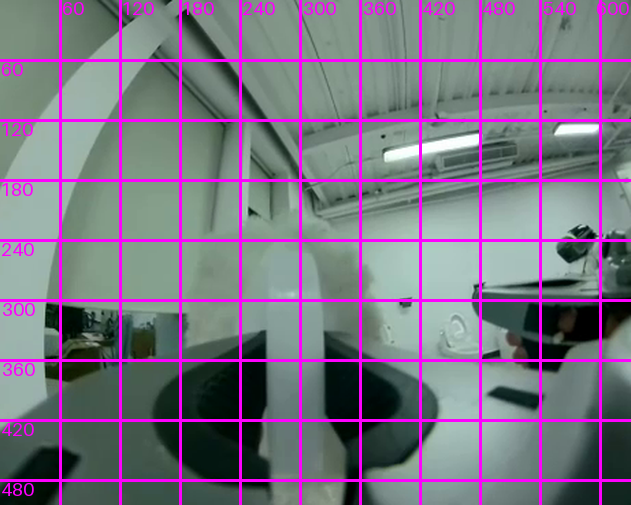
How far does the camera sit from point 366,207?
About 10.0 ft.
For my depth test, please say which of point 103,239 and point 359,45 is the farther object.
Point 359,45.
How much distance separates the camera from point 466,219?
About 8.9 ft.
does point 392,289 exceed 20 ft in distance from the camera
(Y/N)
N.
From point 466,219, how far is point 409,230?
About 2.8 ft.
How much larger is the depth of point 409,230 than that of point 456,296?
About 1.4 ft.
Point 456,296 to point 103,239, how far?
About 11.1 ft.
